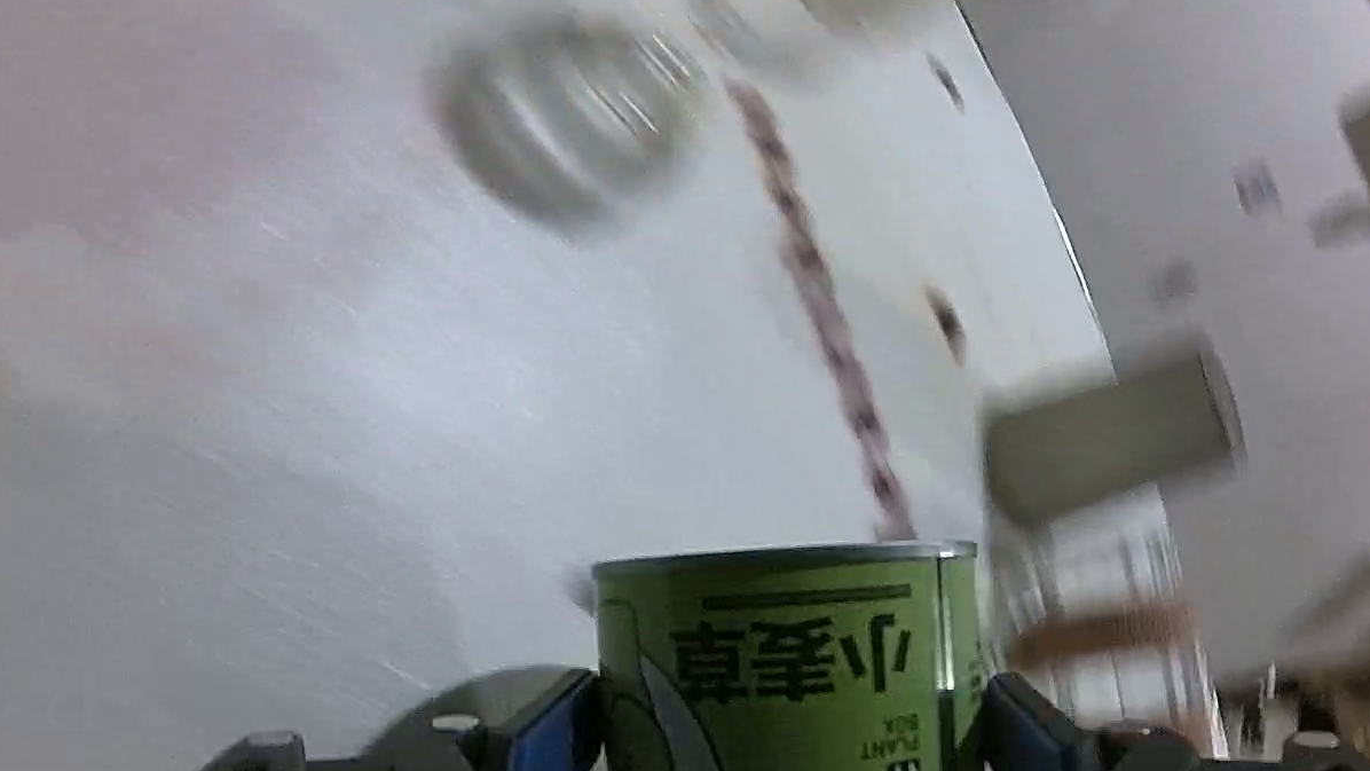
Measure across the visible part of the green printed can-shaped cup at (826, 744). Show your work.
True size ≈ 5.3 cm
Edge pixels: (606, 752), (979, 739)
Apparent size = √((979 − 606)² + (752 − 739)²) = 373 px
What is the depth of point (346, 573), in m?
0.170
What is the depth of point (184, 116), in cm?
15.8
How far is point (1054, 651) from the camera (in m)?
0.356
